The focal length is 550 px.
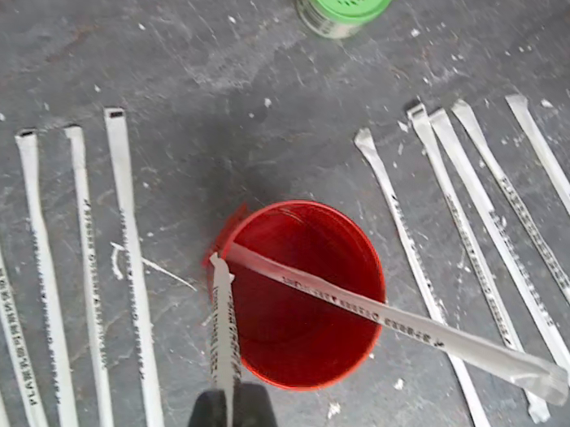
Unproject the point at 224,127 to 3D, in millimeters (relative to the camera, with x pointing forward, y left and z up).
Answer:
(417, 48, 65)

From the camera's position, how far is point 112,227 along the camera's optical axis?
399mm

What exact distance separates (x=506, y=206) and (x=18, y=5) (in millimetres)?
411

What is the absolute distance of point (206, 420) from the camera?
0.090m

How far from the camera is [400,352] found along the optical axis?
437 mm

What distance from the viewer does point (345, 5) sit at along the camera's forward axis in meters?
0.386

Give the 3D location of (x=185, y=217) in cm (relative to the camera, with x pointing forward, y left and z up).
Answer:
(40.9, 7.6, -0.1)

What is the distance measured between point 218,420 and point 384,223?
359 millimetres

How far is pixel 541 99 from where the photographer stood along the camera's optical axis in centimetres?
46.7

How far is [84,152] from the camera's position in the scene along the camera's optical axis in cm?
39.4

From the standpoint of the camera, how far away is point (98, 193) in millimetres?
398

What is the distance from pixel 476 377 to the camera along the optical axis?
0.447 metres

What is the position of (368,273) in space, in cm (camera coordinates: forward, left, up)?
(32.4, -4.5, -2.8)

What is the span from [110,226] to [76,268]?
1.44 inches

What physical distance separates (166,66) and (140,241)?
12.6cm

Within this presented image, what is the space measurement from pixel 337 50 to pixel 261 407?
0.377 metres

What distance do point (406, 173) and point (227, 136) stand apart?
143 millimetres

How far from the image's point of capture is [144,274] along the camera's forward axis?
40.0 cm
